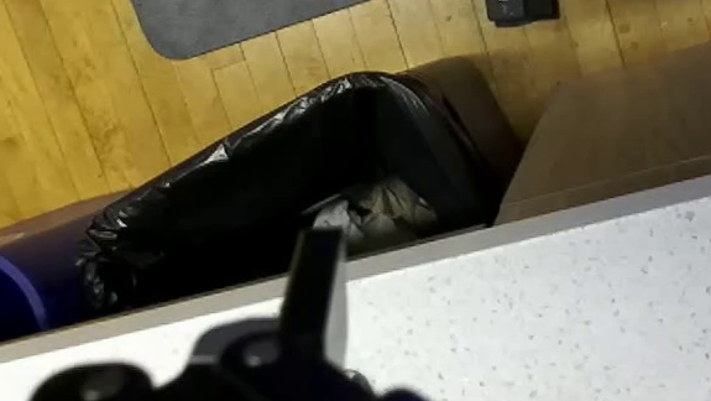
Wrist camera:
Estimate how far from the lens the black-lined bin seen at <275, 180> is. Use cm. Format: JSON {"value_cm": 86.1}
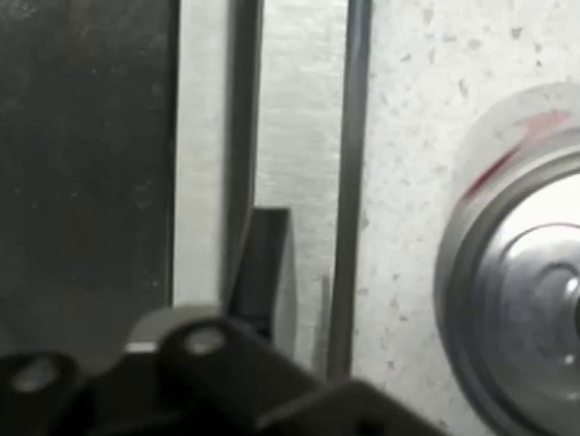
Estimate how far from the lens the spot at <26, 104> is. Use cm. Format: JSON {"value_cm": 40.5}
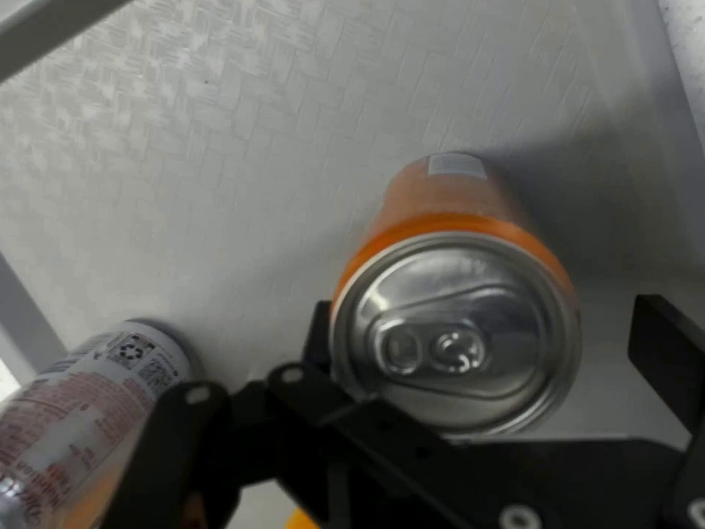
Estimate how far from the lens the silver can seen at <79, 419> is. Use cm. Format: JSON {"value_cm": 19.7}
